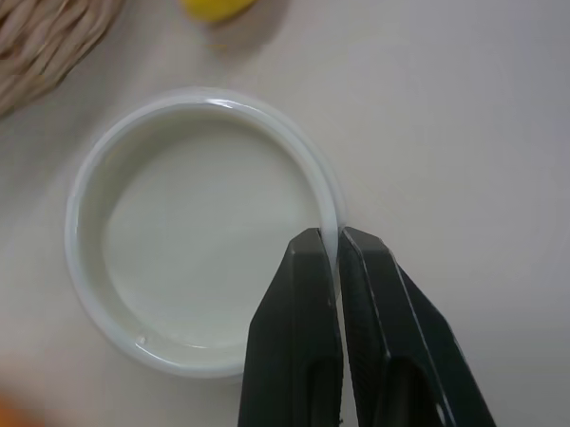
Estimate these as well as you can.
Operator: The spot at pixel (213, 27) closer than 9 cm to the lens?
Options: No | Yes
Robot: No
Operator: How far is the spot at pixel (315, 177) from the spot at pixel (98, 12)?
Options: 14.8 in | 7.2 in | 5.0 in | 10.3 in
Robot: 5.0 in
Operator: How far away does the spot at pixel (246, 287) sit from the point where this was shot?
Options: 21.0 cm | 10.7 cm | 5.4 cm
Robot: 10.7 cm
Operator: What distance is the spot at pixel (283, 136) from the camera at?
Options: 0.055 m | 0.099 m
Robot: 0.099 m
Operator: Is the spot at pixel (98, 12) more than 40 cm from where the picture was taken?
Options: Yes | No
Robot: No
